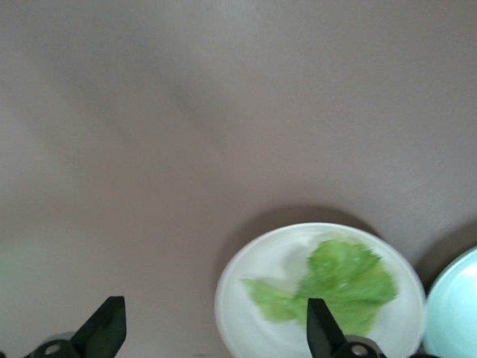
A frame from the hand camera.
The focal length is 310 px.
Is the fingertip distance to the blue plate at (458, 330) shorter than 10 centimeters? No.
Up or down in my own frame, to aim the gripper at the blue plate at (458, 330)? Down.
